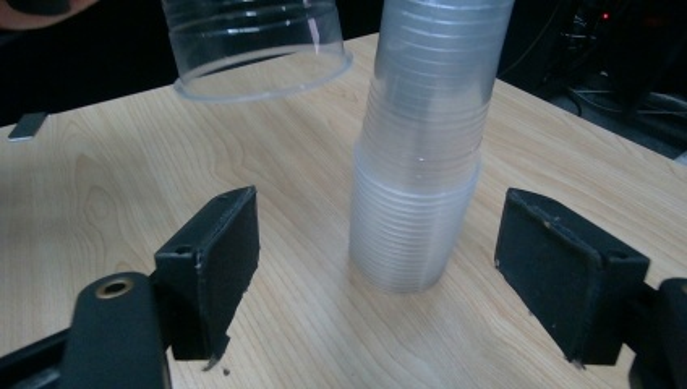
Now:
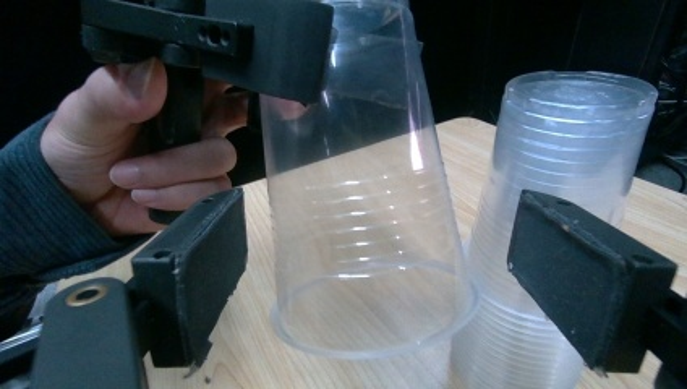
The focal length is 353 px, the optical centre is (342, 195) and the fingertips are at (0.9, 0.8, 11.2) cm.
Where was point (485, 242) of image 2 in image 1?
[372, 126]
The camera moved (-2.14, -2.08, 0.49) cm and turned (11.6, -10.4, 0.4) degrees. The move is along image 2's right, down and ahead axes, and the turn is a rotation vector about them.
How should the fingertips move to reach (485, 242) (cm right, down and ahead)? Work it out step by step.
In image 1: (372, 126)
Lens distortion: small
With the camera's turn undone = (372, 126) rotated by (-11.6, 10.4, -0.4) degrees = (437, 197)
Disparity in x = 437 − 485 = -48 px
Pixels from centre = 437 − 342 = 95 px
Depth = (focal length × move right − pixels from centre × move ahead) ÷ disparity = (353 × (-2.14) − 95 × 0.49) ÷ (-48) = (-755.42 − 46.55) ÷ (-48) = -801.97 ÷ (-48) = 16.7 cm
Right of the camera = (x − centre x) × depth ÷ focal length = (485 − 342) × 16.7 ÷ 353 = 6.8 cm
Down from the camera = (y − centre y) × depth ÷ focal length = (242 − 195) × 16.7 ÷ 353 = 2.2 cm
Offset = (right, down, depth) − fingertips = (6.8, 2.2, 16.7) − (0.9, 0.8, 11.2) = (5.9, 1.4, 5.5) cm
Between the fingers? no
